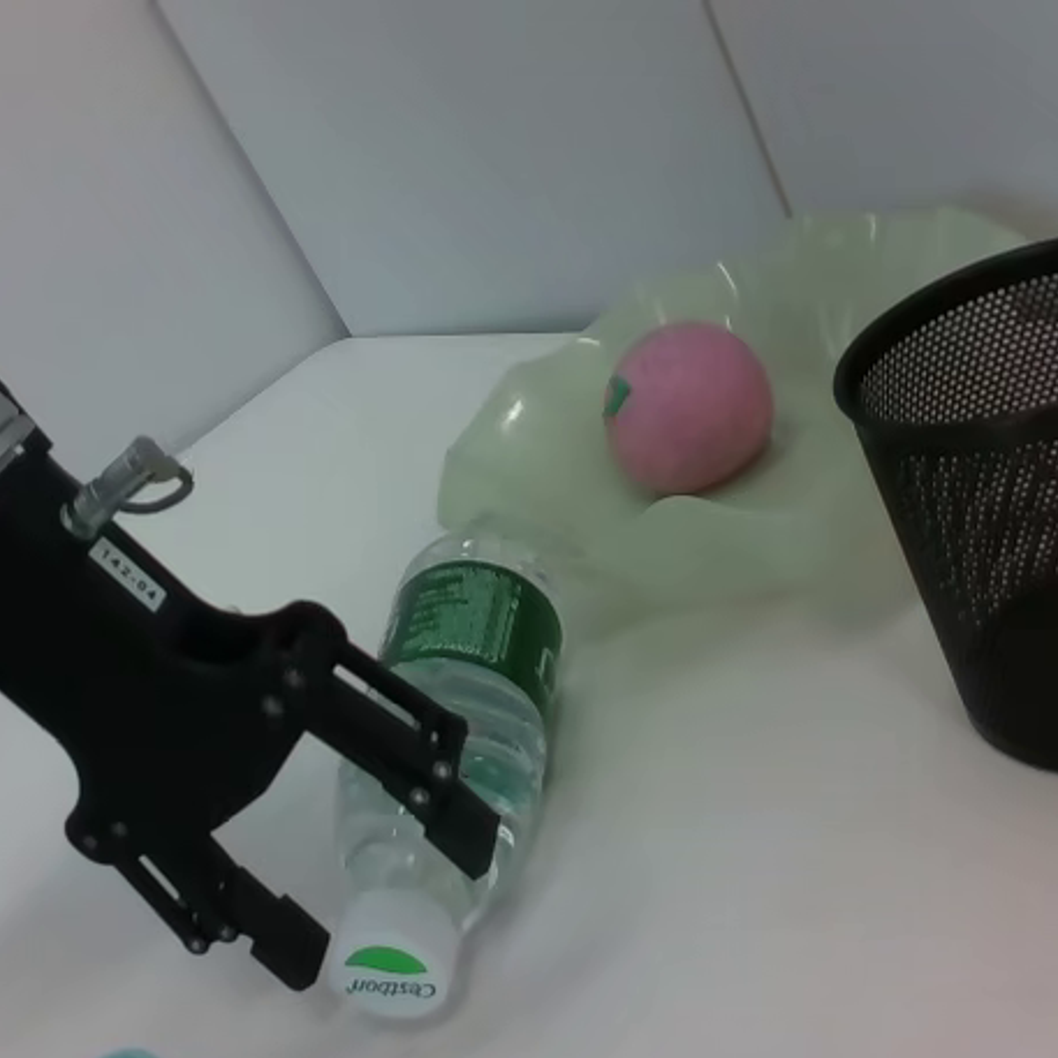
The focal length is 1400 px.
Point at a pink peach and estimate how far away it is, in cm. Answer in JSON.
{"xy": [691, 406], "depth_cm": 51.4}
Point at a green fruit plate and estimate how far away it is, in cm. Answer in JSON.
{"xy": [725, 545], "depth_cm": 43.7}
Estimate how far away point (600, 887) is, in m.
0.391
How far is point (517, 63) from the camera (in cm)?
66.9
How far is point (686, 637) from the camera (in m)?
0.471
